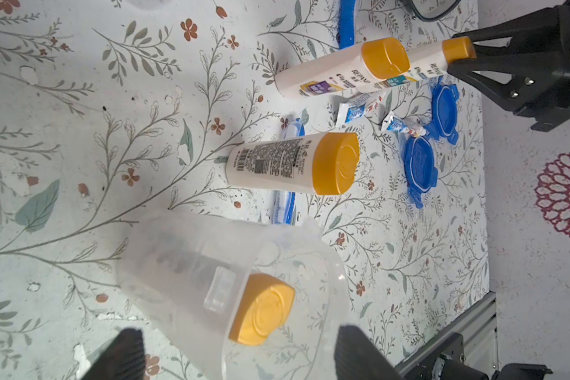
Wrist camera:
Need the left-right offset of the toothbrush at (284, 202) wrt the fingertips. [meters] 0.034 m to the right
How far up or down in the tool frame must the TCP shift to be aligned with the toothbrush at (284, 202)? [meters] 0.099 m down
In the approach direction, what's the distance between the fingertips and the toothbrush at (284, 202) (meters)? About 0.209 m
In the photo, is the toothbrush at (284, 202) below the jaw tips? No
